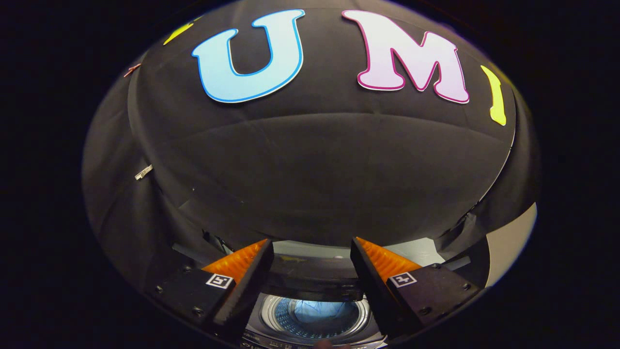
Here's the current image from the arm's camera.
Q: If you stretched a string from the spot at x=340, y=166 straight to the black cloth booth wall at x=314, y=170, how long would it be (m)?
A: 0.070
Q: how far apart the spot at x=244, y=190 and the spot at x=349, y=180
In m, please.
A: 0.343
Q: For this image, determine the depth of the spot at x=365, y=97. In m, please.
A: 0.305
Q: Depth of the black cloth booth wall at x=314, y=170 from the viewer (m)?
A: 0.421
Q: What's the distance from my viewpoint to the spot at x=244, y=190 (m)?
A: 0.488
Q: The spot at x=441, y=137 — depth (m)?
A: 0.317
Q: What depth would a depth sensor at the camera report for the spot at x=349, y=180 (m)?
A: 0.427
